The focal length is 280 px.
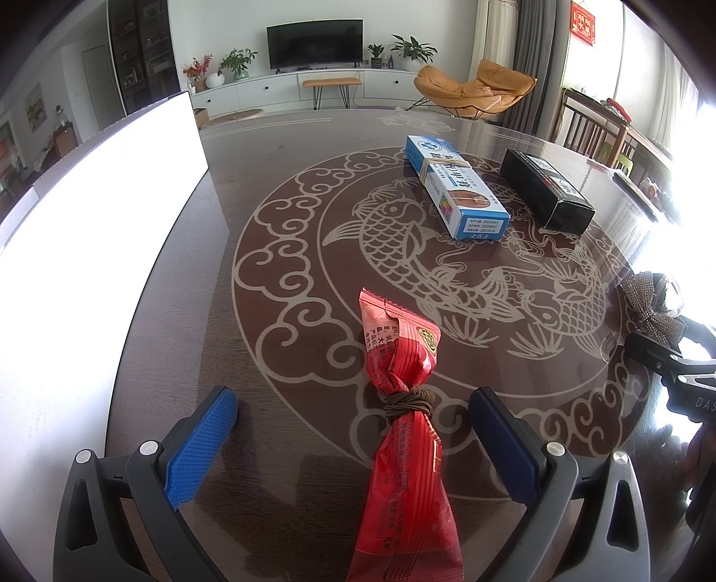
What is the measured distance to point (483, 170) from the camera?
0.249 meters

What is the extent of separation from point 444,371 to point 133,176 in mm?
233

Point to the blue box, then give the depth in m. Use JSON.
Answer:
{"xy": [454, 190], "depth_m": 0.172}

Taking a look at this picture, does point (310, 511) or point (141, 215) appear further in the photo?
point (141, 215)

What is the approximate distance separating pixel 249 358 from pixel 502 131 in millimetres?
540

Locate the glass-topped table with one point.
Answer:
(278, 179)

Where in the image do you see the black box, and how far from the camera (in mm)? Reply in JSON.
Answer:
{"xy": [546, 190], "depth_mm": 177}

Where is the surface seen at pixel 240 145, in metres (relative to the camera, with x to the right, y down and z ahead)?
(-0.144, -0.218, 0.295)

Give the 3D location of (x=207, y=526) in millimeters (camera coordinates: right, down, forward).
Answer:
(-61, 92, 79)

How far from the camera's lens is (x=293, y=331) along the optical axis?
13.5 centimetres

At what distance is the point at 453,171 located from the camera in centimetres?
19.2

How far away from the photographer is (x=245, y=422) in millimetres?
108

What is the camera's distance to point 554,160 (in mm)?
320

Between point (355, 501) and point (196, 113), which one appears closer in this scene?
point (355, 501)

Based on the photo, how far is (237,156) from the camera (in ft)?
0.887

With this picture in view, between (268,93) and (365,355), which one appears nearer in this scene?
(365,355)

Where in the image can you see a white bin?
(99, 233)

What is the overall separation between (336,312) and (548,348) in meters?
0.123

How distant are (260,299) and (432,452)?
0.116m

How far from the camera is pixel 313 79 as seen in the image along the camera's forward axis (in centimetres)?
183.6

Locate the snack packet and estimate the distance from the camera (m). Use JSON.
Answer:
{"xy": [405, 430], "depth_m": 0.083}

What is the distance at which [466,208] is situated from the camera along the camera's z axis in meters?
0.160
